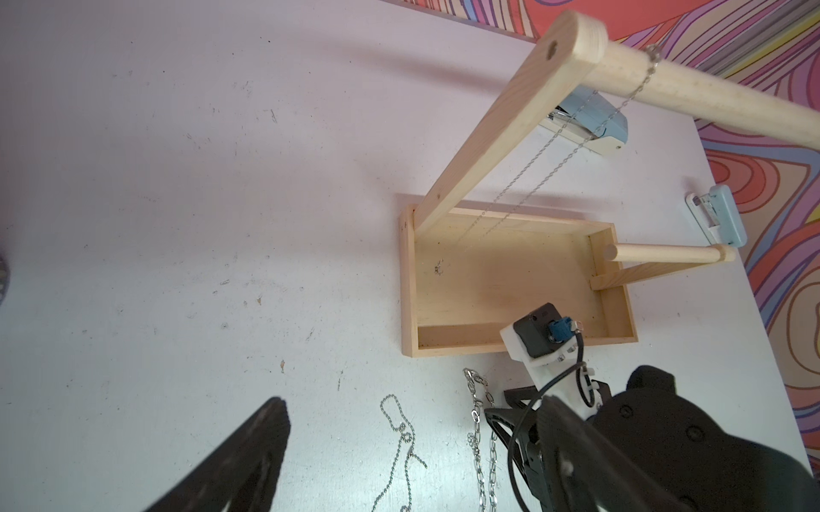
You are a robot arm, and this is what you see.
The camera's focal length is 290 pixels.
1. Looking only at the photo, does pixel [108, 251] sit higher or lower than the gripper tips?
higher
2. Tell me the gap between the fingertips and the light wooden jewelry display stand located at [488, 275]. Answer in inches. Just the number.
11
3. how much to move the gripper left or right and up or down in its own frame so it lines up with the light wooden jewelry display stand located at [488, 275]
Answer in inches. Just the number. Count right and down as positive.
[4, 4]
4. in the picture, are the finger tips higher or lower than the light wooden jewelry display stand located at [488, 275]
lower
